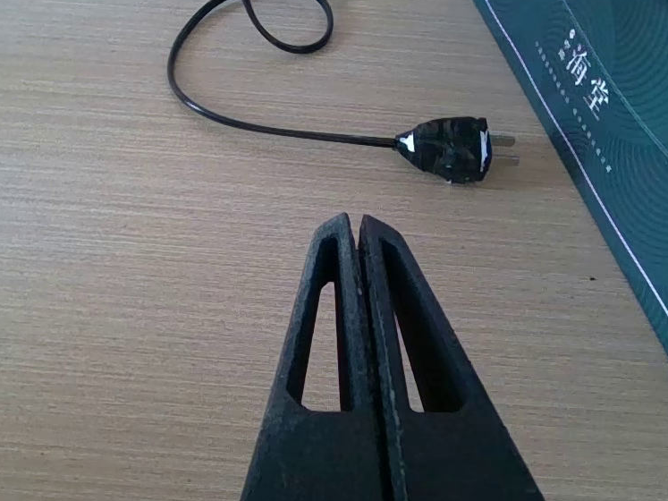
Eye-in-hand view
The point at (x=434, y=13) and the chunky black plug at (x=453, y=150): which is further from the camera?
the point at (x=434, y=13)
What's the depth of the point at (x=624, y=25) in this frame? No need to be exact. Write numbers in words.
nine inches
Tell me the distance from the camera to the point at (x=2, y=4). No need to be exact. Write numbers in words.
thirteen inches
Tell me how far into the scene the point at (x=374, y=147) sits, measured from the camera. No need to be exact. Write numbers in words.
twelve inches
